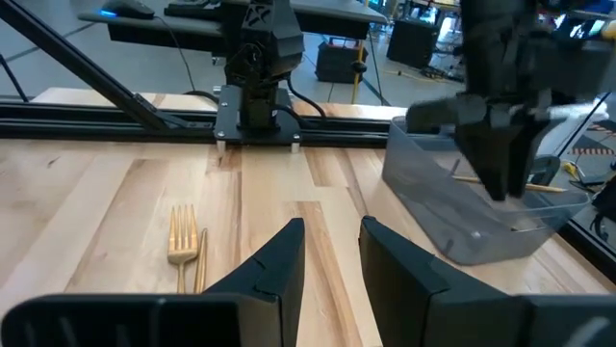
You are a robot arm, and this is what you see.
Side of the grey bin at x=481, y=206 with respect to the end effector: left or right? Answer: right
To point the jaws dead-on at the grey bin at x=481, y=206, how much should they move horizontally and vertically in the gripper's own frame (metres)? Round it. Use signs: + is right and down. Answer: 0.15, 0.07
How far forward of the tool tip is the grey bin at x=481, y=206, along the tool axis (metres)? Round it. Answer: 0.16
